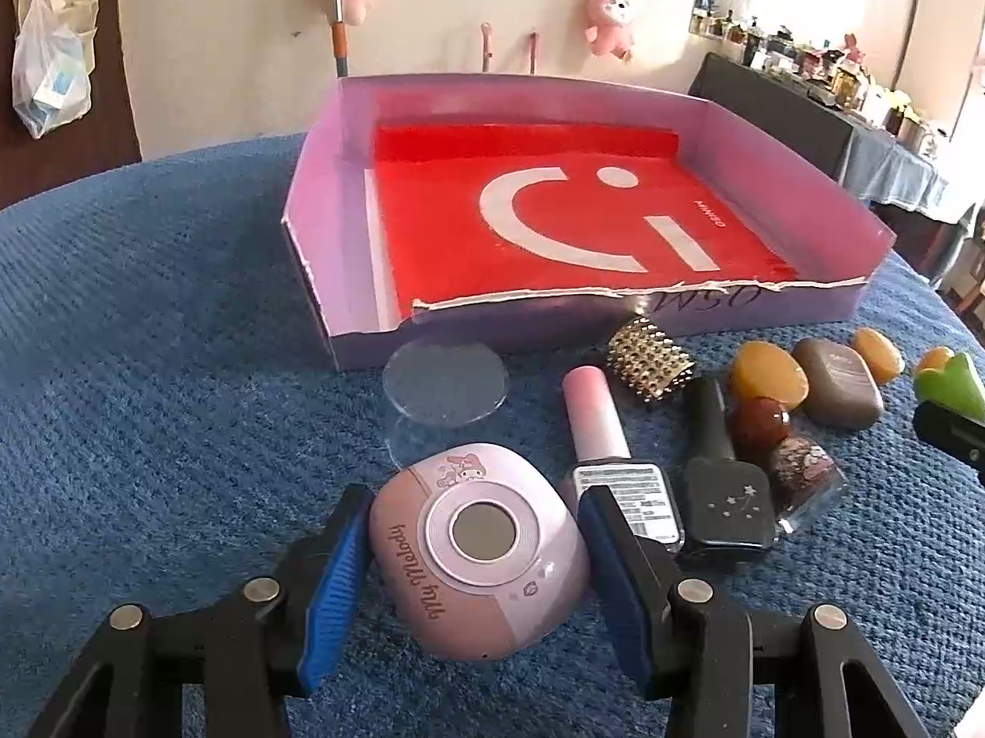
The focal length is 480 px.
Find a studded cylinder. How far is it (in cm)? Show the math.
Position in the image: (650, 361)
Opposite edges: (615, 331), (679, 389)
Span in pixels = sqrt((679 - 615)^2 + (389 - 331)^2) = 86 px
True span: about 3.3 cm
Distance = focal length * true span / span in pixels = 480 * 3.3 / 86 = 18.4 cm
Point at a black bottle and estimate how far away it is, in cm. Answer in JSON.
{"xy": [720, 492], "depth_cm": 13.4}
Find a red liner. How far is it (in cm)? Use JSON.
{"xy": [583, 218], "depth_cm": 28.2}
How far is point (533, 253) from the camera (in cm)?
24.8
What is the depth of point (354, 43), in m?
1.043
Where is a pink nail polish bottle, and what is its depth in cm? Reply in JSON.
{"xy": [607, 438], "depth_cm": 15.0}
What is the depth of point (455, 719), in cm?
10.2
